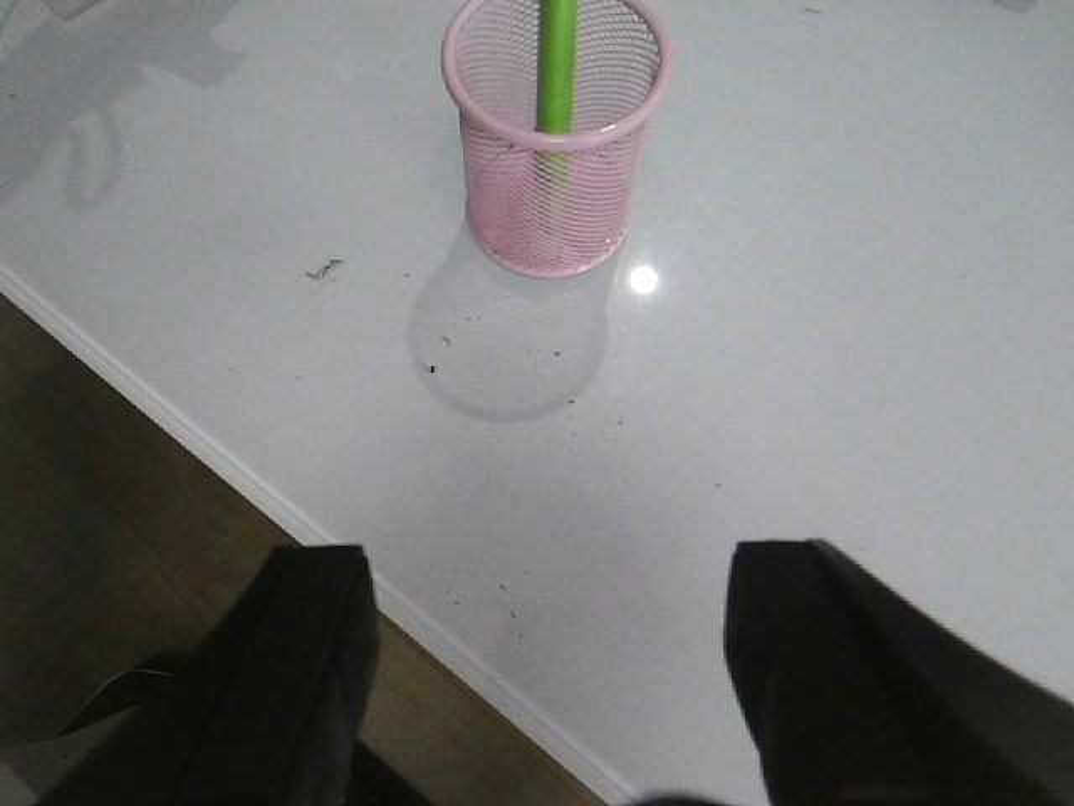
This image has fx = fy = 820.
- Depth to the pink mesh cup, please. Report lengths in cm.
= 34.5
